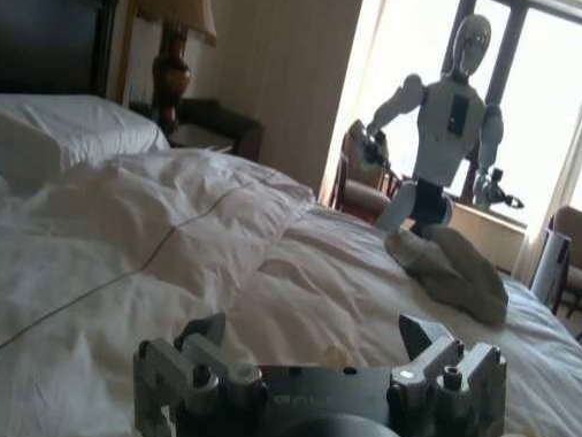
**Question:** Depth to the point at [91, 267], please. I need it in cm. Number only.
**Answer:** 65.1

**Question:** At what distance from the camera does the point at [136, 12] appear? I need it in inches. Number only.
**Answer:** 78.9

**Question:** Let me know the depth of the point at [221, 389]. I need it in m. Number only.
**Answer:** 0.128

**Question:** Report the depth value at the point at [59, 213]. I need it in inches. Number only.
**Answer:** 30.6

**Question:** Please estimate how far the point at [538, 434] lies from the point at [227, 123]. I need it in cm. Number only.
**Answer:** 265.9

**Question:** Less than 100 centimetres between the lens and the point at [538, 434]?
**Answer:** Yep

